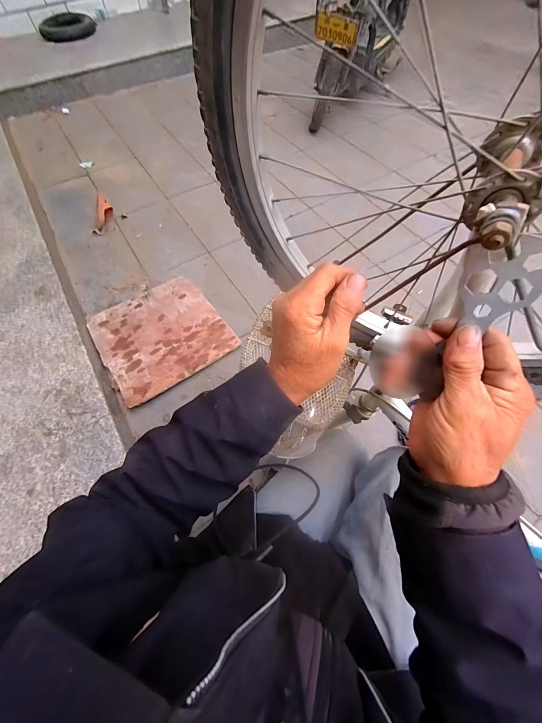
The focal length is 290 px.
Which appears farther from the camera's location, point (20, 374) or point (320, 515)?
point (20, 374)

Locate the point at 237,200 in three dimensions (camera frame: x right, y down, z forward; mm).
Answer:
(-34, -163, 290)

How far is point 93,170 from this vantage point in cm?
157.3

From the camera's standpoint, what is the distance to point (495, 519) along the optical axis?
188 mm

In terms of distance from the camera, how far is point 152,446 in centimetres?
29.1

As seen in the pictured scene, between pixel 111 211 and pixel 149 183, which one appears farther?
pixel 149 183

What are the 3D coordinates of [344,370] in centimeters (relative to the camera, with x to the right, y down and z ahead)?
(11.3, 1.4, 44.0)

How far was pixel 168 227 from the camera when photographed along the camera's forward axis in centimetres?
140.3

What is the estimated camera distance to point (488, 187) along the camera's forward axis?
178 millimetres

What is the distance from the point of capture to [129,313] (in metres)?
1.116

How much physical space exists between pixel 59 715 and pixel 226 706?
6.7cm

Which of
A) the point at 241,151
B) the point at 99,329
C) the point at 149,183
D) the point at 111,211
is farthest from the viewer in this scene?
the point at 149,183

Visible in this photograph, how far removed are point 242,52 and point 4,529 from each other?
0.974 metres

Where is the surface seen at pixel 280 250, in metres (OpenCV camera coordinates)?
(0.011, -0.128, 0.329)

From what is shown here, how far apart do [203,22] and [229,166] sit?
8.8 centimetres

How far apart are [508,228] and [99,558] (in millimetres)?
352

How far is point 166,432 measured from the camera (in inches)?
11.24

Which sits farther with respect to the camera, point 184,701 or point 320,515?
point 320,515

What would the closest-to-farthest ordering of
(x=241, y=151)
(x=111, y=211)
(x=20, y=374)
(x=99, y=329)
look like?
(x=241, y=151), (x=20, y=374), (x=99, y=329), (x=111, y=211)

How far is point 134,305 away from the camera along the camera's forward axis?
1139mm

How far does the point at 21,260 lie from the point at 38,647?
4.410ft

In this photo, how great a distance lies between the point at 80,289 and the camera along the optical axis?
1217 millimetres

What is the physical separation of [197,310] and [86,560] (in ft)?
3.275
